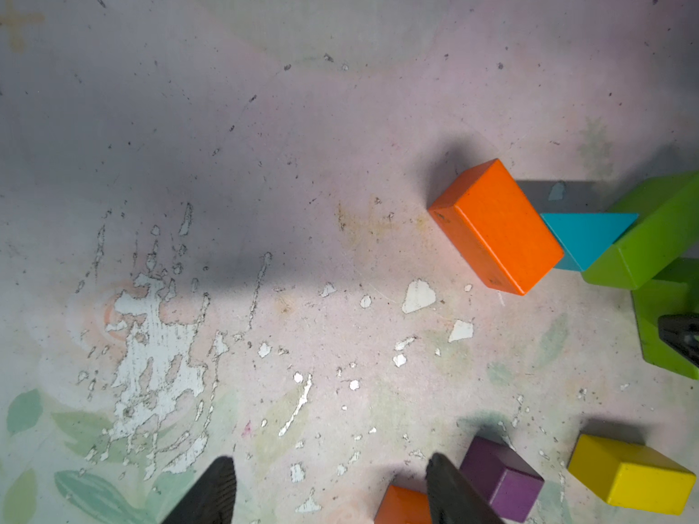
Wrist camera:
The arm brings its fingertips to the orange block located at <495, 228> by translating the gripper 3.0in to the right, 1.7in up and 3.0in forward.
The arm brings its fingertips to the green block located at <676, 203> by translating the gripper 6.9in to the right, 2.0in up and 3.6in forward.
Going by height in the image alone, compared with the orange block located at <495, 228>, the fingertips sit lower.
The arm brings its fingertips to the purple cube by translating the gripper 3.7in to the right, 3.3in down and 1.9in forward.
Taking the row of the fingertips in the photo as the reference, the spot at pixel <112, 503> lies below it.
